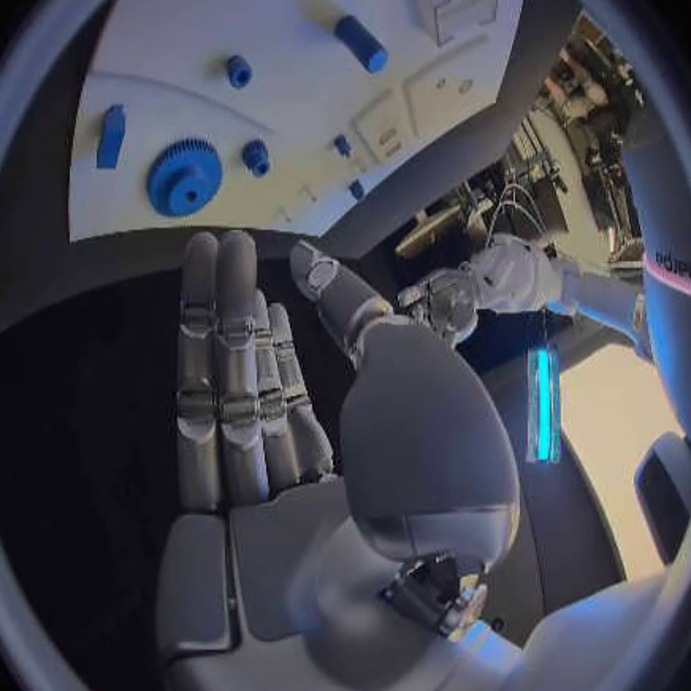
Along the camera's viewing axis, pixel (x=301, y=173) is 21.6 cm out.
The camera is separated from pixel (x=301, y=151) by 18.5 cm.
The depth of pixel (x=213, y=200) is 16.5 cm.
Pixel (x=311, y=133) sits 17.0 cm from the camera.
